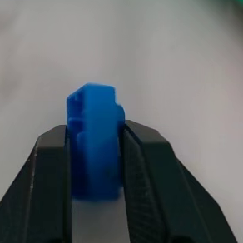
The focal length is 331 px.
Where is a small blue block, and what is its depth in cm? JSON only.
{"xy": [92, 137], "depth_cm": 8.8}
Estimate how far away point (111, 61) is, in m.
0.119
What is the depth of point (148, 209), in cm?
6.7
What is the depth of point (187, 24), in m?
0.125
